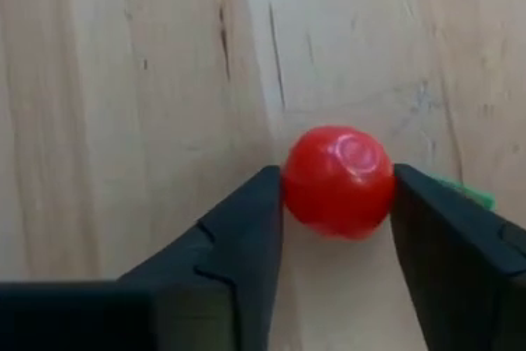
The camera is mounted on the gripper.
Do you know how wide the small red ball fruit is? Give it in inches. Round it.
The physical width of the small red ball fruit comes out to 1 in.
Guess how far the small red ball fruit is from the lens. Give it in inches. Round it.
The camera sees the small red ball fruit at a depth of 4 in.
